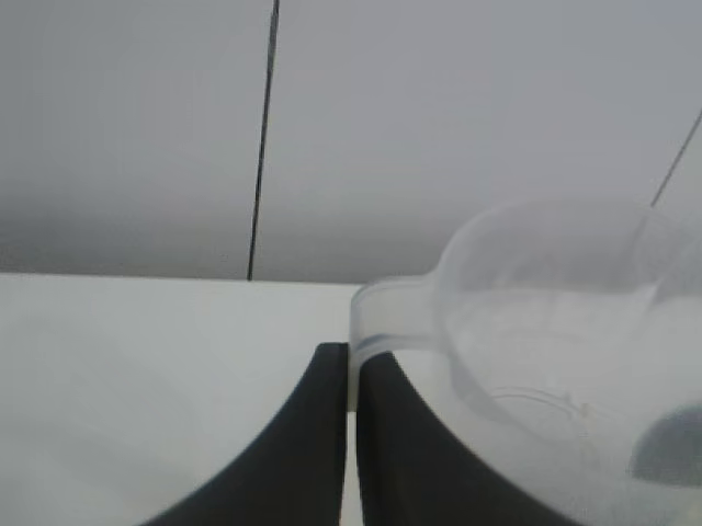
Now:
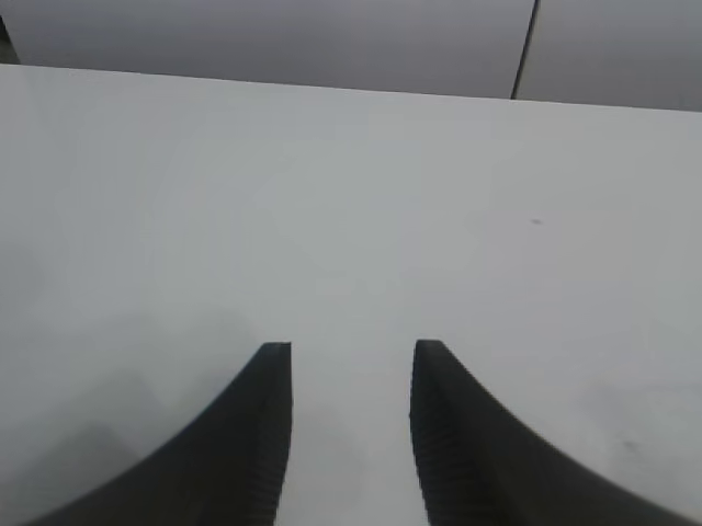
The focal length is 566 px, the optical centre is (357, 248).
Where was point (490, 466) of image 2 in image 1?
on the gripper
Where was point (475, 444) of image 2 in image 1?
on the gripper
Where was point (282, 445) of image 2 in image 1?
on the gripper
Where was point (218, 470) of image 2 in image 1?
on the gripper
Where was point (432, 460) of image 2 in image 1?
on the gripper
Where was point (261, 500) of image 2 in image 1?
on the gripper
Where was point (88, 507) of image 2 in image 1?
on the gripper
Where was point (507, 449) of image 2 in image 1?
on the gripper
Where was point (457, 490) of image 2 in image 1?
on the gripper
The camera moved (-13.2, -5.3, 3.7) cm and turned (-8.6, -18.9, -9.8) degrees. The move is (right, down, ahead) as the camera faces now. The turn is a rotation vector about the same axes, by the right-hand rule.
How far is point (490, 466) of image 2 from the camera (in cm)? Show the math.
Match in image 1: it moves with the camera, so can't triangulate
Estimated depth ≈ 7.4 cm
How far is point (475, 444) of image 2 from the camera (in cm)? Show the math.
Match in image 1: it moves with the camera, so can't triangulate
Estimated depth ≈ 8.0 cm
